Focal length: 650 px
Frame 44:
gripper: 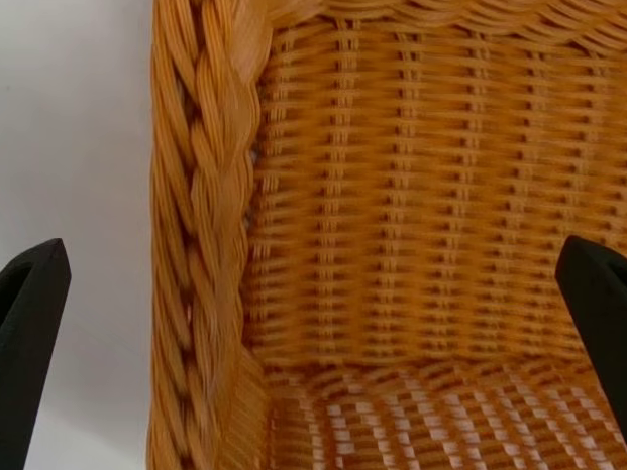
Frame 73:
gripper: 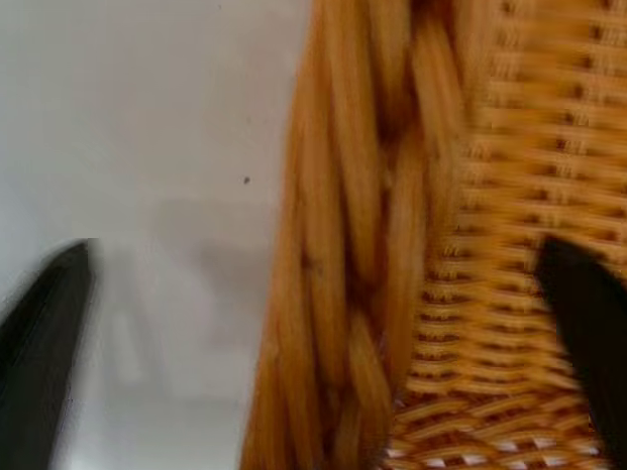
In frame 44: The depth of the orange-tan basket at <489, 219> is 23.2 centimeters.
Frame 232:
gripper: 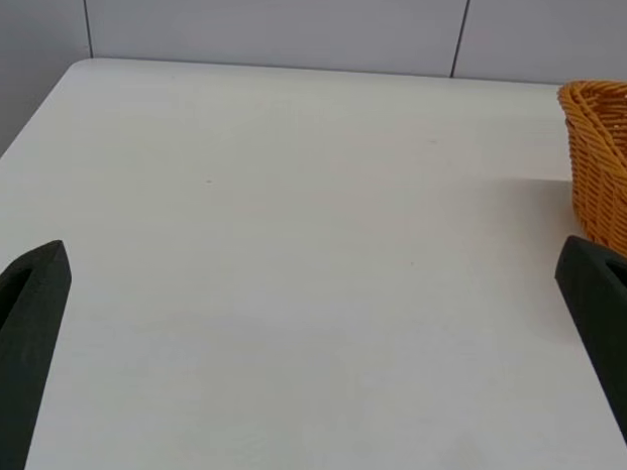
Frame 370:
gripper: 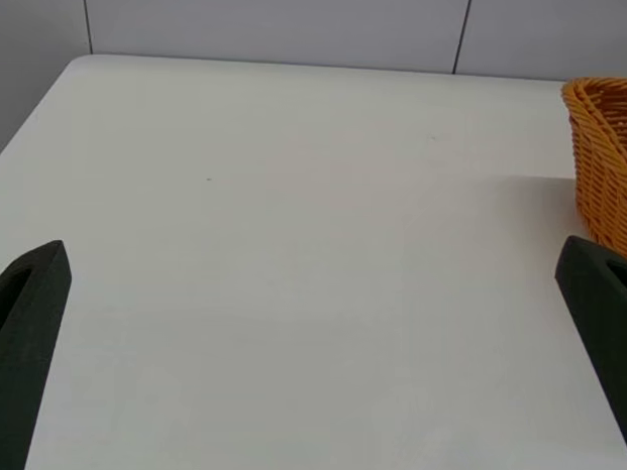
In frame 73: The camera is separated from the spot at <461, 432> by 18.6 centimeters.
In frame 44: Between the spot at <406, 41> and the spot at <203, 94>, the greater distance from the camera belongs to the spot at <406, 41>.
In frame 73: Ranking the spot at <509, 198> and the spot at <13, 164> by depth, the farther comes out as the spot at <509, 198>.
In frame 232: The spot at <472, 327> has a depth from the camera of 42.7 centimeters.
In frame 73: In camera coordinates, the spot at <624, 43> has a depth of 15.4 centimeters.
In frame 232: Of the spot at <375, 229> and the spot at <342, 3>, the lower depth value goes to the spot at <375, 229>.
